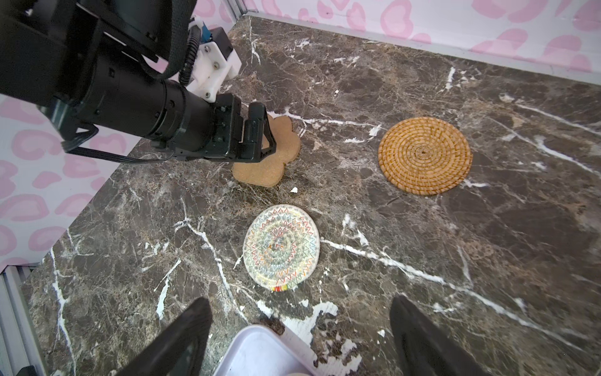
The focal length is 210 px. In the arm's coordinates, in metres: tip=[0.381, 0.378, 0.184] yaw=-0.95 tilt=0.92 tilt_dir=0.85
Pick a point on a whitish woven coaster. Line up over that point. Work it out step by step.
Whitish woven coaster: at (281, 248)
Spot straight below the gripper: (338, 295)
Error right in the image ≈ -0.070 m
Error up in the image ≈ 0.054 m
Image right, in the arm's axes = (cos(yaw), sin(yaw)) = (cos(-0.95), sin(-0.95)) = (0.582, -0.813)
Image up, in the arm's axes = (-sin(yaw), cos(yaw)) = (0.813, 0.582)
Move = error right · image right + error up · image up = -0.070 · (0.582, -0.813) + 0.054 · (0.813, 0.582) = (0.003, 0.088) m
Goal = tip + move = (0.381, 0.378) + (0.003, 0.088) = (0.384, 0.466) m
Length of the move = √(0.003² + 0.088²) = 0.088 m
Already lined up (within 0.02 m)? 0.088 ≥ 0.02, so no
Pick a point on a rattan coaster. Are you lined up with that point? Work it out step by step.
Rattan coaster: at (424, 154)
Spot straight below the gripper: (338, 295)
Error right in the image ≈ 0.124 m
Error up in the image ≈ 0.154 m
Image right, in the arm's axes = (cos(yaw), sin(yaw)) = (cos(-0.95), sin(-0.95)) = (0.582, -0.813)
Image up, in the arm's axes = (-sin(yaw), cos(yaw)) = (0.813, 0.582)
Move = error right · image right + error up · image up = 0.124 · (0.582, -0.813) + 0.154 · (0.813, 0.582) = (0.197, -0.011) m
Goal = tip + move = (0.381, 0.378) + (0.197, -0.011) = (0.578, 0.367) m
Length of the move = √(0.197² + (-0.011)²) = 0.197 m
Lined up (within 0.02 m)? 0.197 ≥ 0.02, so no
